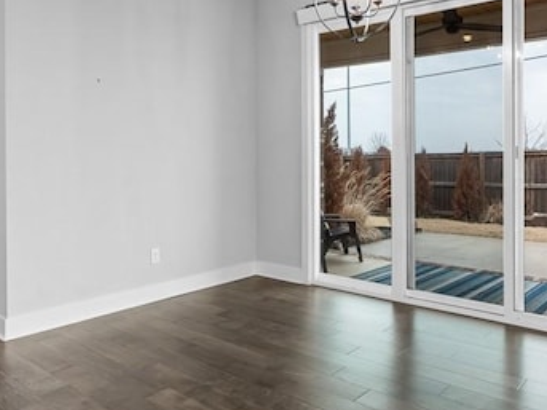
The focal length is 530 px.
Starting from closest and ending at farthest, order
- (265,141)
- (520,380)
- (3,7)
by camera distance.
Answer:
(520,380) < (3,7) < (265,141)

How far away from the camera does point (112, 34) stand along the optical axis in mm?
4045

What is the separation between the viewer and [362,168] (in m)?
4.58

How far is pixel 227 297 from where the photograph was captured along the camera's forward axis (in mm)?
4496

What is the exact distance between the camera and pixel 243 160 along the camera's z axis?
5134mm

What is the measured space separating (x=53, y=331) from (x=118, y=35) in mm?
2175

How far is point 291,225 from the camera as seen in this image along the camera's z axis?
196 inches

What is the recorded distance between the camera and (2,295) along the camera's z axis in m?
3.70

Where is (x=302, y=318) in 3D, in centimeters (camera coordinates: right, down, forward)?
(22, 81, 388)

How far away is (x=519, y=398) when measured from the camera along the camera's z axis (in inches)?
99.9

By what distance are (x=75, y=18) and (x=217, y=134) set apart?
5.11 feet

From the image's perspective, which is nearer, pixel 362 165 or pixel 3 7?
pixel 3 7

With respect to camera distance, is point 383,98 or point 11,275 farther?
point 383,98

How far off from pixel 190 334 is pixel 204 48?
249 centimetres

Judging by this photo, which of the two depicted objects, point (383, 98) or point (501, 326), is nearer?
point (501, 326)

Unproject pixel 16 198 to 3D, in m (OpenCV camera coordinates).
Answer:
(-1.66, -0.06, 3.65)

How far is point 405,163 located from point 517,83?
3.44ft

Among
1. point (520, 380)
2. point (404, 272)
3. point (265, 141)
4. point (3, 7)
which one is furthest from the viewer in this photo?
point (265, 141)

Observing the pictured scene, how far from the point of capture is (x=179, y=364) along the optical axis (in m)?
3.13

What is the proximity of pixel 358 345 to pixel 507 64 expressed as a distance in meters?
2.16

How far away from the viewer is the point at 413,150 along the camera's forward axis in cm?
413

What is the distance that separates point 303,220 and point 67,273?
1978 millimetres

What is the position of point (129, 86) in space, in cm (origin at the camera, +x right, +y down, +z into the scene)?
(-111, -94, 420)
